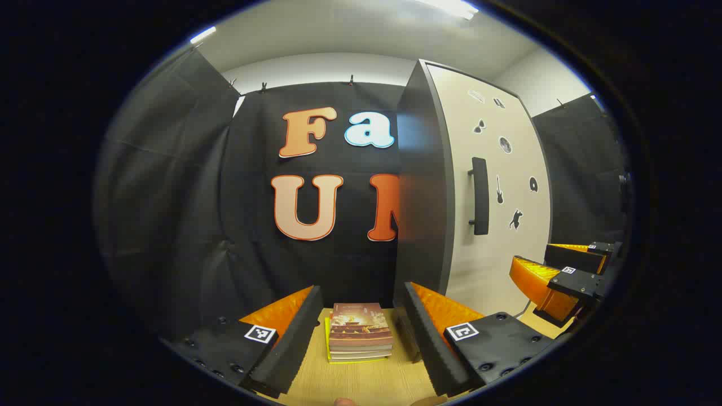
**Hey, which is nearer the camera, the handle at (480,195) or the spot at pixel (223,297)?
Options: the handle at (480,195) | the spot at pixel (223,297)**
the handle at (480,195)

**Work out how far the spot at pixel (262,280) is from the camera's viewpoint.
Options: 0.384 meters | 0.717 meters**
0.717 meters

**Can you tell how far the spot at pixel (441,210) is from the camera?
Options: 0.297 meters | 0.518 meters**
0.297 meters

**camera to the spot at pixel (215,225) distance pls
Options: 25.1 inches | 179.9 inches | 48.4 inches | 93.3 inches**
25.1 inches

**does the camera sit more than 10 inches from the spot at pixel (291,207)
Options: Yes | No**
Yes

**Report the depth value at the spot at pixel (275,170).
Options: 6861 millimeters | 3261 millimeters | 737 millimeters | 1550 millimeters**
737 millimeters

